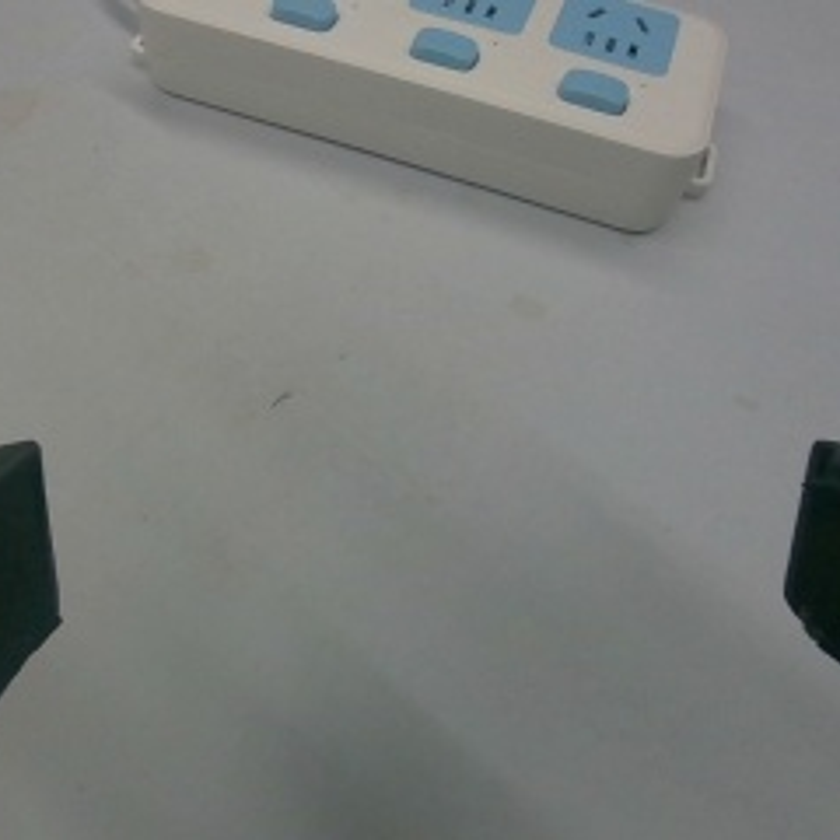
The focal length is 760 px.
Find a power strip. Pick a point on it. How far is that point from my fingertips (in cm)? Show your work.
Where the fingertips would meet: at (412, 463), depth ≈ 11.2 cm
Power strip: at (540, 96), depth ≈ 20.1 cm
Forward = object depth − fingertip depth = 20.1 − 11.2 = 8.9 cm
Right of the fingertips ≈ 4.1 cm
Down from the fingertips ≈ -9.2 cm
Straight-line distance = √(forward² + right² + down²) = √(8.9² + 4.1² + (-9.2)²) = 13.4 cm
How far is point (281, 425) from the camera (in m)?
0.18
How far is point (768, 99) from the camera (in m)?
0.25
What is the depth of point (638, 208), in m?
0.21
